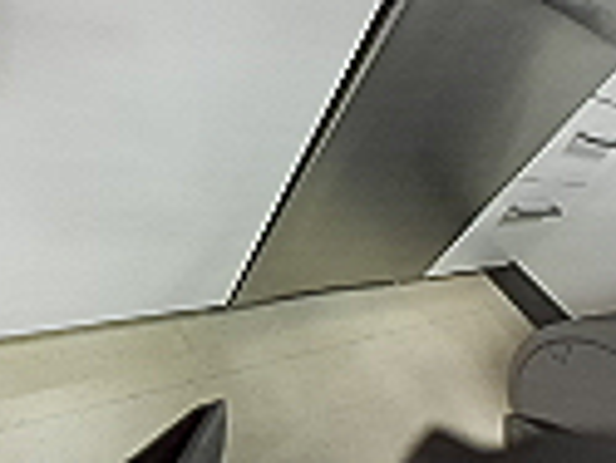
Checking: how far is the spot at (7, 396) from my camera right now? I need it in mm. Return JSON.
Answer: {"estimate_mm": 686}
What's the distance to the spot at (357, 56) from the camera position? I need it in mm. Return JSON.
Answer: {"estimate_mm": 579}
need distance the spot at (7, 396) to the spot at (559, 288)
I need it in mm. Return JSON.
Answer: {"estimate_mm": 1532}
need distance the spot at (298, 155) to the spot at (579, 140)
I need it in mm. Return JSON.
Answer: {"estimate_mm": 803}
